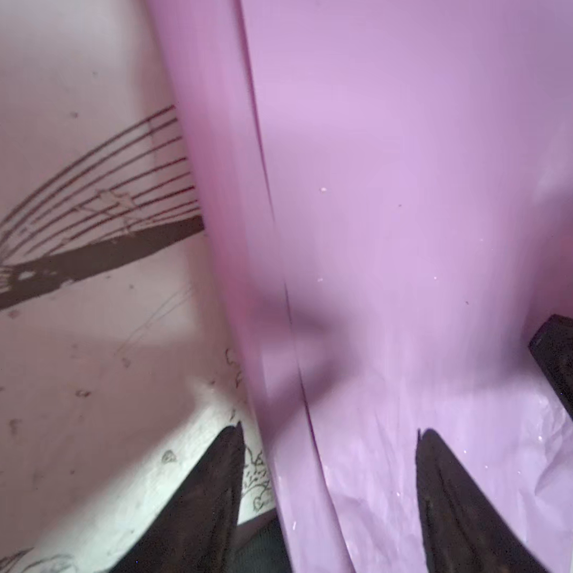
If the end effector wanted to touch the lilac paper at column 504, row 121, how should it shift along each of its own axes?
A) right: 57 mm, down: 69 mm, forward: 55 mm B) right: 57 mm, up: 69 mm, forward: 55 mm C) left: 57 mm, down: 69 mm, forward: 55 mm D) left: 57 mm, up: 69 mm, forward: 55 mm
B) right: 57 mm, up: 69 mm, forward: 55 mm
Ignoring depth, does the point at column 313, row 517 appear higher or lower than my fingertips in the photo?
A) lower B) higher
A) lower
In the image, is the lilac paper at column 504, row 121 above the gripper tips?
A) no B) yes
B) yes
